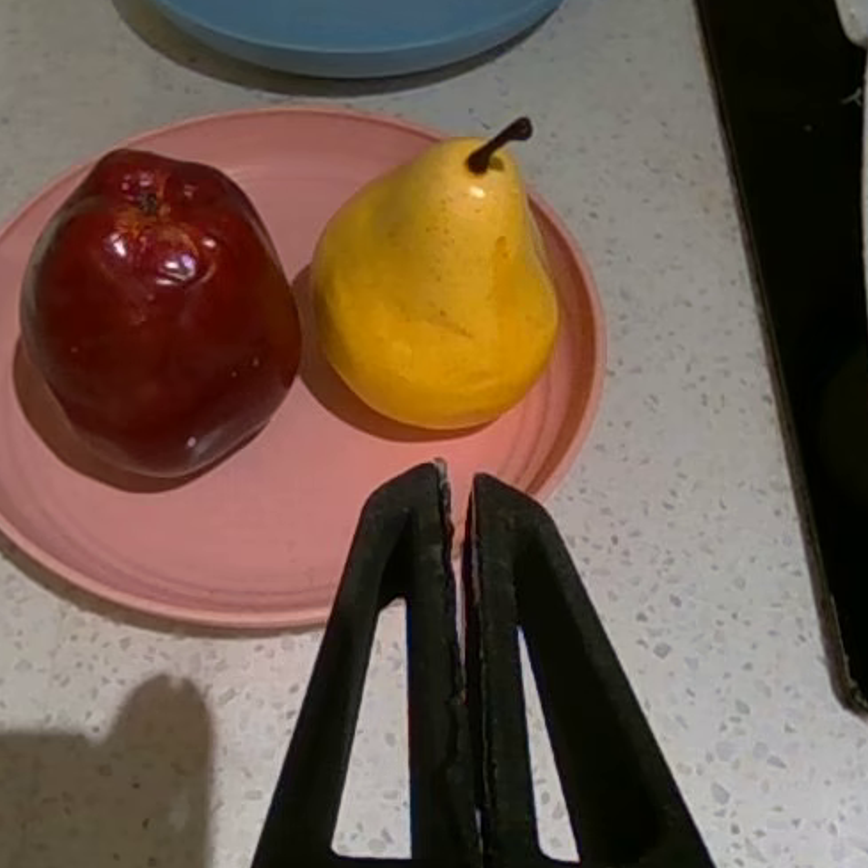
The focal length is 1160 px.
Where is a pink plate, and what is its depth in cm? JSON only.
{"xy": [212, 551], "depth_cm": 33.0}
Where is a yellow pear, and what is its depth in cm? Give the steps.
Location: (434, 293)
Edge pixels: (413, 160), (454, 429)
Size in pixels = √((454 - 413)² + (429 - 160)²) = 272 px
Real size ≈ 7.4 cm
Depth = focal length · real size / size in pixels = 1160 · 7.4 / 272 = 31.6 cm
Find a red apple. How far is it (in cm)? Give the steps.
Location: (157, 302)
Edge pixels: (77, 187), (246, 441)
Size in pixels = √((246 - 77)² + (441 - 187)²) = 305 px
Real size ≈ 7.8 cm
Depth = focal length · real size / size in pixels = 1160 · 7.8 / 305 = 29.7 cm
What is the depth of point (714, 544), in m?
0.322
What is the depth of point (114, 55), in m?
0.440
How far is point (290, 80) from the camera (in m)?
0.432
